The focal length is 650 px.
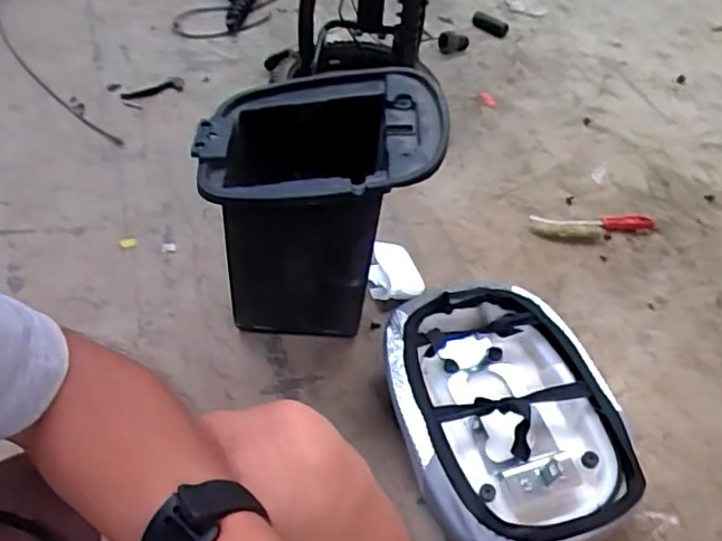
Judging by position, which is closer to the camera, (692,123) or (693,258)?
(693,258)

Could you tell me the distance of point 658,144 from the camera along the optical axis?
128.9 centimetres

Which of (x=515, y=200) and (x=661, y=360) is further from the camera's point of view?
(x=515, y=200)

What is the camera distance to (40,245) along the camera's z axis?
3.354ft

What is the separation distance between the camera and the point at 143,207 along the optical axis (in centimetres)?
108.1

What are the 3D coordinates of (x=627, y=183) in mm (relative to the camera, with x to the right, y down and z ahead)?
(500, -163, 1228)

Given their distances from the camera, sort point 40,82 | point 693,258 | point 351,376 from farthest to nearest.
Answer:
point 40,82 > point 693,258 > point 351,376

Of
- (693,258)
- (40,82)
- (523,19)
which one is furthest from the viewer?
(523,19)

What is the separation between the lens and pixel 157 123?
118.6 cm

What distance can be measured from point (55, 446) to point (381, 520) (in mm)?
227

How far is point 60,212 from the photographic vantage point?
3.486 feet

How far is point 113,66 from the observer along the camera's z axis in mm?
1306

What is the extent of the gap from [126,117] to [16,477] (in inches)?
36.10

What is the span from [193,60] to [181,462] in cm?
112.0

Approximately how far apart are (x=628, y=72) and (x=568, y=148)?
37.1cm

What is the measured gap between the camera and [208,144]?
0.771 metres

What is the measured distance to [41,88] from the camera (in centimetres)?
125.9

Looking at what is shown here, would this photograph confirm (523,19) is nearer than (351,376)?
No

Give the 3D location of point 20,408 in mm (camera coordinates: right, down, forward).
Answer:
(-186, 76, 358)

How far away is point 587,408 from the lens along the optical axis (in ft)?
2.699

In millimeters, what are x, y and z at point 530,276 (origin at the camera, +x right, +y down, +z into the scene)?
(279, 10, 1077)

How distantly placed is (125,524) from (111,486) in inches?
0.83

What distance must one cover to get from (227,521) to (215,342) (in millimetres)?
643
